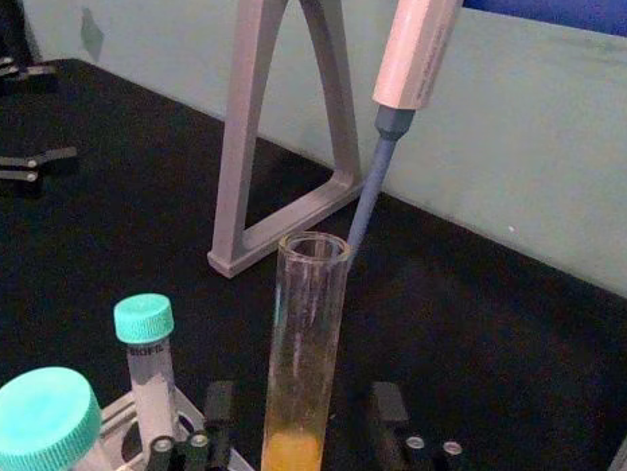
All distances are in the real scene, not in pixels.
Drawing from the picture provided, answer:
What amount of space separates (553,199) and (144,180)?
0.35 m

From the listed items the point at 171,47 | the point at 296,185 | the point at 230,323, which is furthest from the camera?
the point at 171,47

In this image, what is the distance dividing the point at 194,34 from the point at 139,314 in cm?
47.1

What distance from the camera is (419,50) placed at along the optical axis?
23.0 centimetres

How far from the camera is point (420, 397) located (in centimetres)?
31.5

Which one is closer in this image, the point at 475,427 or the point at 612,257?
the point at 475,427

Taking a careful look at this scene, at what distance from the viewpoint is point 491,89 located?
383 mm

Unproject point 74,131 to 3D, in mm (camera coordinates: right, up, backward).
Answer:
(-273, 119, -587)

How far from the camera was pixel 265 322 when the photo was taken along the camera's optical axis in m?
0.36

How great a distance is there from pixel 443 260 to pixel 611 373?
0.13m

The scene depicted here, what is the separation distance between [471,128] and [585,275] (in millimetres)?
137

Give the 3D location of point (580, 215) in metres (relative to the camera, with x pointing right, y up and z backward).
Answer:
(0.187, 0.014, -0.382)

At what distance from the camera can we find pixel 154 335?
18.9 cm

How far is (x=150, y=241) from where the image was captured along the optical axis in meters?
0.43

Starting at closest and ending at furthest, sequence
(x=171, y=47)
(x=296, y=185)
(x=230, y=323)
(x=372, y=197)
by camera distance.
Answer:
(x=372, y=197)
(x=230, y=323)
(x=296, y=185)
(x=171, y=47)

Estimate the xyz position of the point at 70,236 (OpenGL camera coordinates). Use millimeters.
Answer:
(-203, -1, -431)

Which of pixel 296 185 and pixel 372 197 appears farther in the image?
pixel 296 185

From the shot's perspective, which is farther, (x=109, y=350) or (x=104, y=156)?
(x=104, y=156)

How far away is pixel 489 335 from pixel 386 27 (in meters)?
0.24

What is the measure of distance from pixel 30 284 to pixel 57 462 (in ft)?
0.89

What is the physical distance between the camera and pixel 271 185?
500 mm

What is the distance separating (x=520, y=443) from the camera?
292 millimetres

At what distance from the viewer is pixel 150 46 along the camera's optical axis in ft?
2.12
